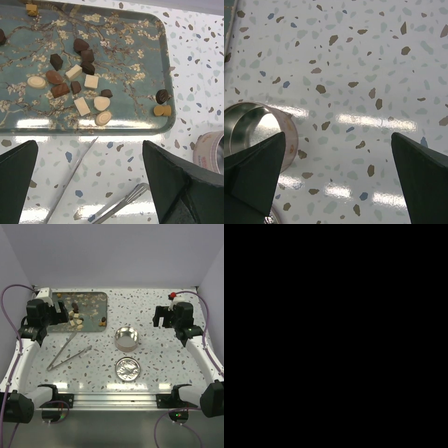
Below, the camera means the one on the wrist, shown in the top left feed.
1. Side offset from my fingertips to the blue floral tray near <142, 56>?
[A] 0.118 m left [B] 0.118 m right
B
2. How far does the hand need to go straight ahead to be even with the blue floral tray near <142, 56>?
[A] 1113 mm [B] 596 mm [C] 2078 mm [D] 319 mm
D
